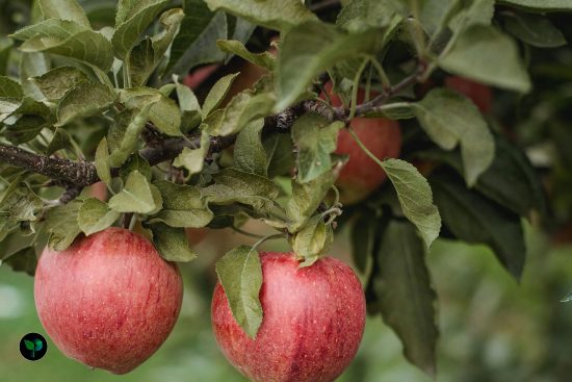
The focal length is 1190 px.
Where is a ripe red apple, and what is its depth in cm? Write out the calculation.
Position in the image: (108, 299)
Endpoints: (34, 285), (178, 312)
Size in pixels = sqrt((178 - 34)**2 + (312 - 285)**2) = 147 px
Actual size ~ 7.1 cm
Distance from the camera = focal length * actual size / size in pixels = 1190 * 7.1 / 147 = 57.5 cm
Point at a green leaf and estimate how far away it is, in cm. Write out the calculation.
Position in the image: (407, 294)
Endpoints: (392, 221), (430, 375)
Size in pixels = sqrt((430 - 392)**2 + (375 - 221)**2) = 159 px
Actual size ~ 10.1 cm
Distance from the camera = focal length * actual size / size in pixels = 1190 * 10.1 / 159 = 75.6 cm
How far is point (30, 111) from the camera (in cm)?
57.5
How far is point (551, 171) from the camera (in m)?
0.93
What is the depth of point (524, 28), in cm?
66.0
